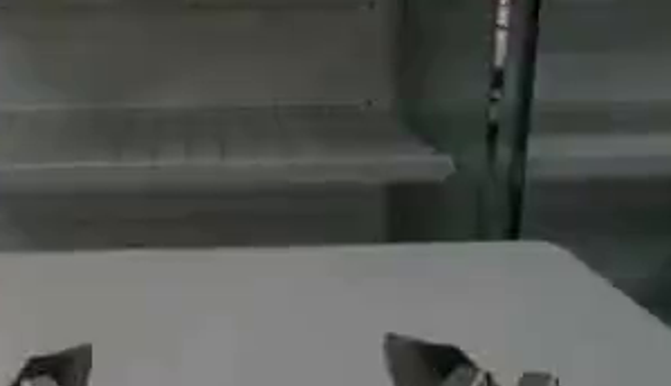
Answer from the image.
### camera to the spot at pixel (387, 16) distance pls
150 cm.

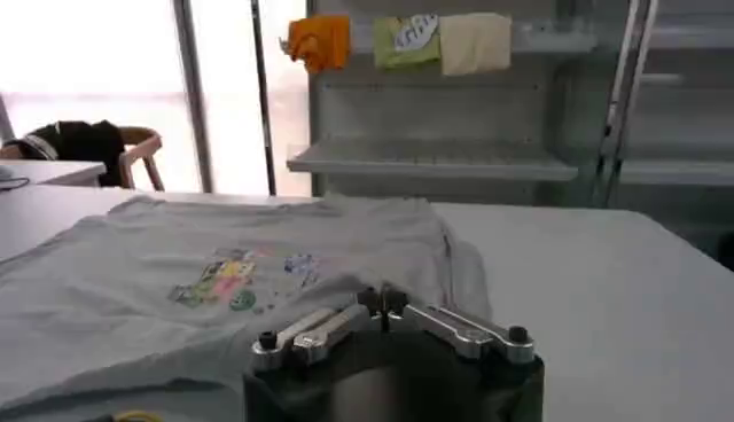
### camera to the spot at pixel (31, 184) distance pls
81 cm.

